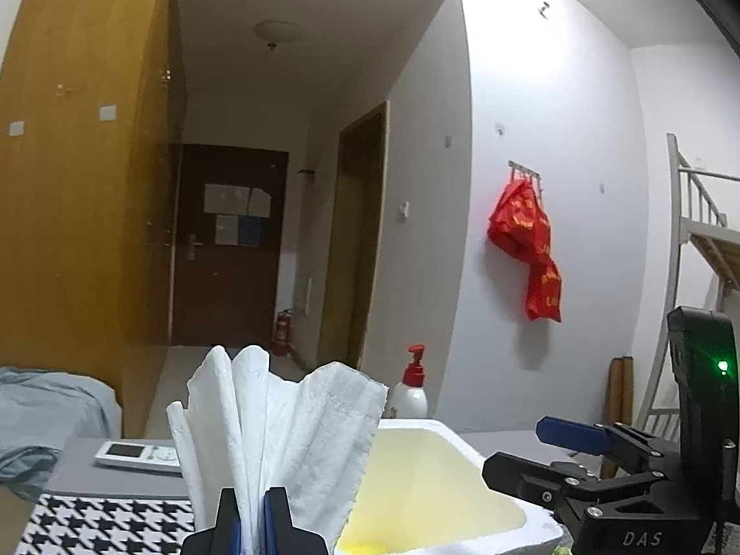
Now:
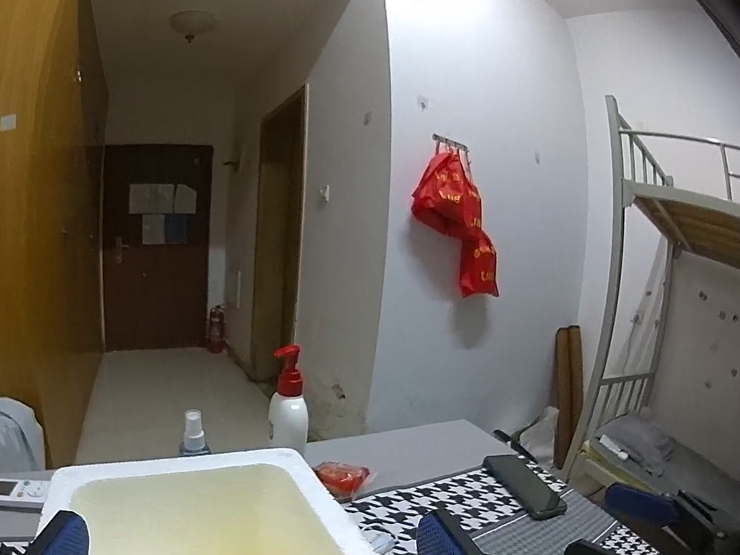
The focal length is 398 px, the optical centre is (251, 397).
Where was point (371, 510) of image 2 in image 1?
hidden
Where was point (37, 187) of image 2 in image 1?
[133, 178]
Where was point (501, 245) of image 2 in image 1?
[566, 273]
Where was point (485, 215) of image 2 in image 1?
[553, 242]
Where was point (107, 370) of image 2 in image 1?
[172, 363]
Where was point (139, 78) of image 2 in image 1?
[218, 81]
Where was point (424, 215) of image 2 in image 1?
[499, 239]
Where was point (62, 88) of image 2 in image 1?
[155, 86]
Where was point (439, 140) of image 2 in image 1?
[514, 167]
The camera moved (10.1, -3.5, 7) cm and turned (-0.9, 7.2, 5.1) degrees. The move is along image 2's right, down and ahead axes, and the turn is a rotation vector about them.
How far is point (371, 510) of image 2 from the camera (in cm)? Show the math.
In image 1: hidden, so can't triangulate
Estimated depth ≈ 47.7 cm
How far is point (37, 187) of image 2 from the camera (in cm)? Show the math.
In image 1: (133, 178)
Lens distortion: too large to triangulate
Estimated depth ≈ 113.8 cm
